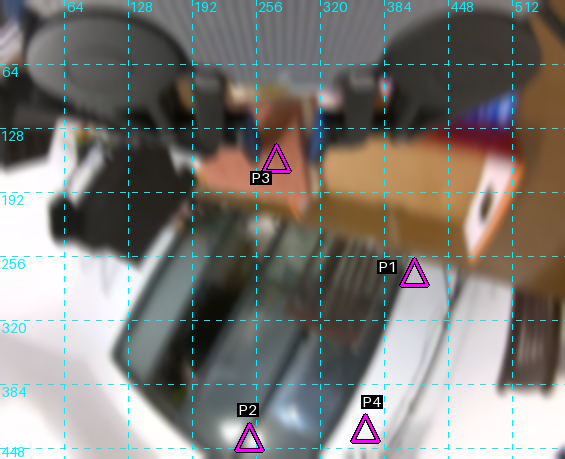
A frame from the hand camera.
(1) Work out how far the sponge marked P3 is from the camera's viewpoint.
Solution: about 0.15 m
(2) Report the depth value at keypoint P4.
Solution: about 1.30 m
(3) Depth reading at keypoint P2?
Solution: about 1.58 m
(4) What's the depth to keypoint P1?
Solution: about 1.78 m
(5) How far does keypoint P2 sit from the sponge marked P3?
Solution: about 2.27 m
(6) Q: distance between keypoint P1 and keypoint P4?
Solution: about 1.19 m
